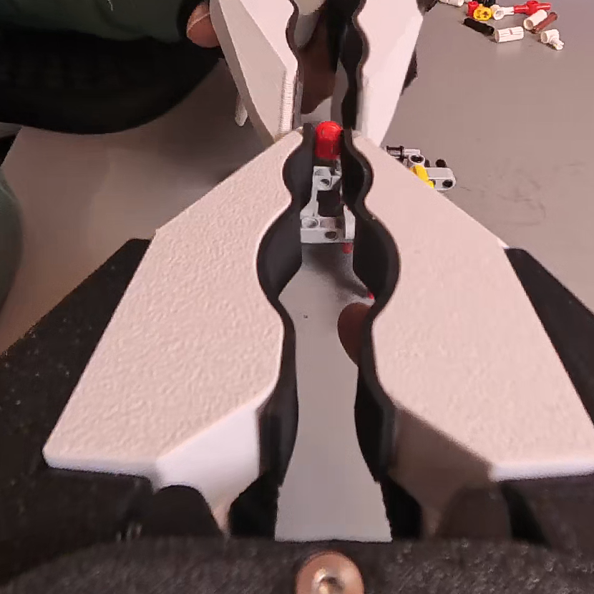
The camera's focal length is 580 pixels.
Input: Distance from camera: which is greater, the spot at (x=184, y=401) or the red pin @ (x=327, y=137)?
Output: the red pin @ (x=327, y=137)
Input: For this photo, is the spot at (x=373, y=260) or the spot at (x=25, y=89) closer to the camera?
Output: the spot at (x=373, y=260)
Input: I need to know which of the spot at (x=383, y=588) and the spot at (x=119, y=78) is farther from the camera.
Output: the spot at (x=119, y=78)
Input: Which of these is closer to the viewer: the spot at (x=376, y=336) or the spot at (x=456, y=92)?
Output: the spot at (x=376, y=336)
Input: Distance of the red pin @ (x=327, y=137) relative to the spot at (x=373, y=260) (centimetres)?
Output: 4.7 centimeters
